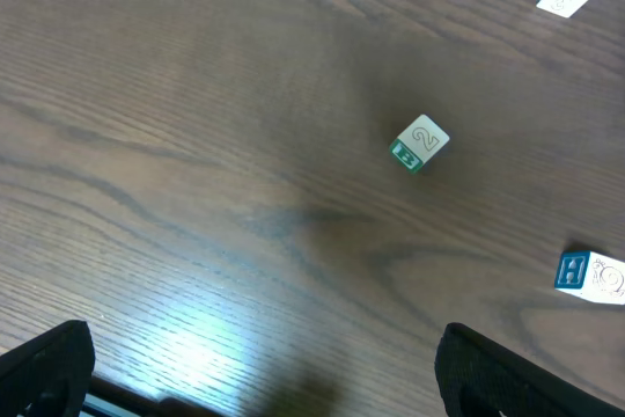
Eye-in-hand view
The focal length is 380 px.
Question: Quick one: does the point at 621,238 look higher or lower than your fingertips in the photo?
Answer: higher

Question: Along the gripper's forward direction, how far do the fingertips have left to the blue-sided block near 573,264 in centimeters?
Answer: 16.9 centimeters

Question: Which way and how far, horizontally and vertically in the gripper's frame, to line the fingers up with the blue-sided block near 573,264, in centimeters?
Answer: right 24.2 centimeters, down 9.3 centimeters

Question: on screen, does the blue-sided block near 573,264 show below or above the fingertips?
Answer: above

